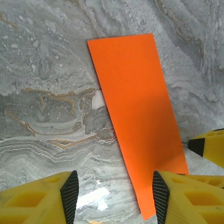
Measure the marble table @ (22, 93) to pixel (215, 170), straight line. 0.303 metres
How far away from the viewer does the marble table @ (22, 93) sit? 0.136 metres
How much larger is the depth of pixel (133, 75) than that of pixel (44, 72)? 0.051 metres
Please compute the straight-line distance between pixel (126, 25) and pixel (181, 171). 0.193 metres
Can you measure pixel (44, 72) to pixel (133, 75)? 0.092 metres
